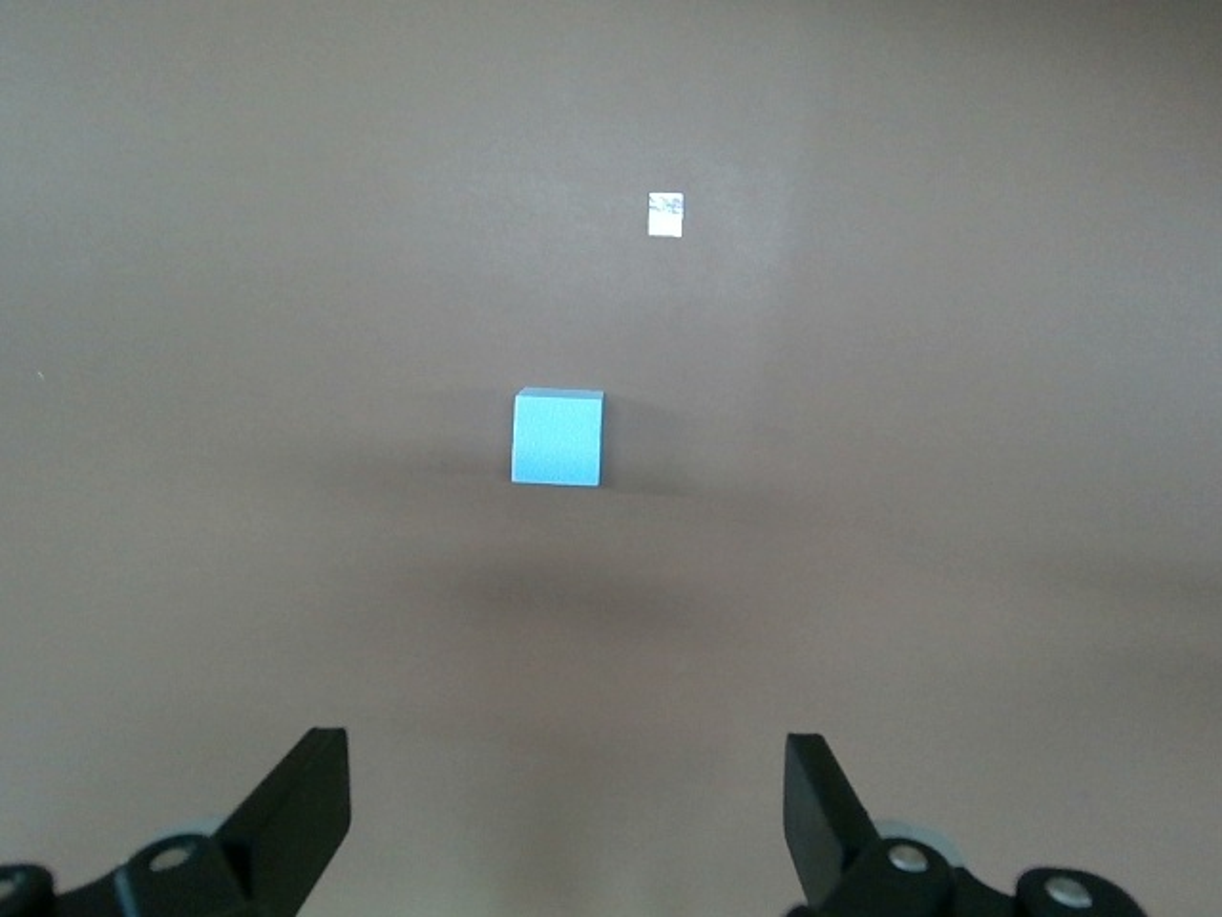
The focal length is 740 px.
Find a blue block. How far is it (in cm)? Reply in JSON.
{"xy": [558, 438], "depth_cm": 52.1}
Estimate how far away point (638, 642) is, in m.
0.61
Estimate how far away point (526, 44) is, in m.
0.51
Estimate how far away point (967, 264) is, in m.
0.55
